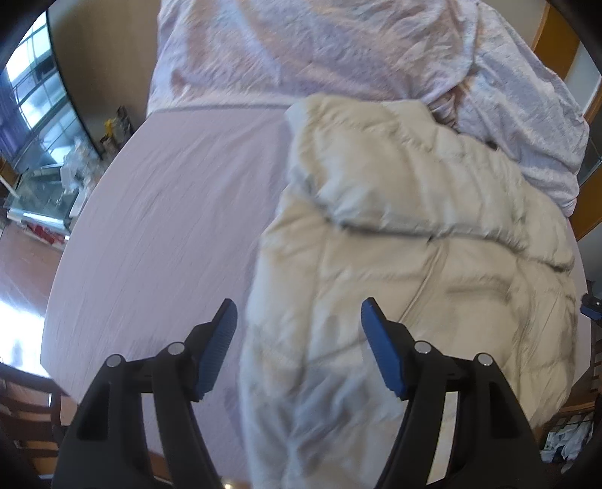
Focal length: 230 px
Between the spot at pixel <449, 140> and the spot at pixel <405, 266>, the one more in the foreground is the spot at pixel <405, 266>.
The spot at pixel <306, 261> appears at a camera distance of 6.6 inches.
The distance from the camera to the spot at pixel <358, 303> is 5.9 inches.
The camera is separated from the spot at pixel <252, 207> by 9.0 inches.
